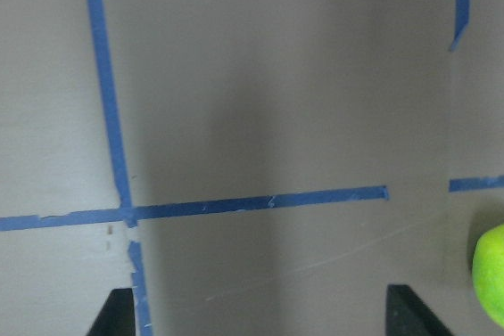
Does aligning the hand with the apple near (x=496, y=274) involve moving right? yes
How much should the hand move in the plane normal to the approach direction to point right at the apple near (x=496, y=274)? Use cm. 17.4 right, 4.5 down
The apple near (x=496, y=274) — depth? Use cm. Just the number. 28.6
